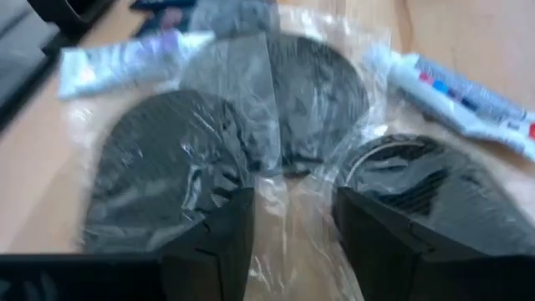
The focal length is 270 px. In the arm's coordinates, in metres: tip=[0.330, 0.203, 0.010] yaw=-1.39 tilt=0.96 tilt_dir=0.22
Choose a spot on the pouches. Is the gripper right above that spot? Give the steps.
Pouches: pixel (276, 142)
Spot straight below the gripper: (294, 204)
Offset right in the image ≈ -0.007 m
Offset up in the image ≈ 0.025 m
Image right, in the arm's axes = (cos(yaw), sin(yaw)) = (cos(-1.39), sin(-1.39)) = (0.180, -0.984)
Image up, in the arm's axes = (-sin(yaw), cos(yaw)) = (0.984, 0.180)
Move = offset right · image right + offset up · image up = -0.007 · (0.180, -0.984) + 0.025 · (0.984, 0.180) = (0.023, 0.011) m
Target = tip + move = (0.330, 0.203) + (0.023, 0.011) = (0.353, 0.214) m
Distance to move = √(0.023² + 0.011²) = 0.025 m
Lined up (within 0.02 m)? 0.025 ≥ 0.02, so no
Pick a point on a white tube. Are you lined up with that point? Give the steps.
White tube: pixel (126, 62)
Spot straight below the gripper: (294, 204)
Offset right in the image ≈ -0.094 m
Offset up in the image ≈ 0.086 m
Image right, in the arm's axes = (cos(yaw), sin(yaw)) = (cos(-1.39), sin(-1.39)) = (0.180, -0.984)
Image up, in the arm's axes = (-sin(yaw), cos(yaw)) = (0.984, 0.180)
Move = offset right · image right + offset up · image up = -0.094 · (0.180, -0.984) + 0.086 · (0.984, 0.180) = (0.068, 0.108) m
Target = tip + move = (0.330, 0.203) + (0.068, 0.108) = (0.398, 0.311) m
Distance to move = √(0.068² + 0.108²) = 0.128 m
Lined up (within 0.02 m)? 0.128 ≥ 0.02, so no
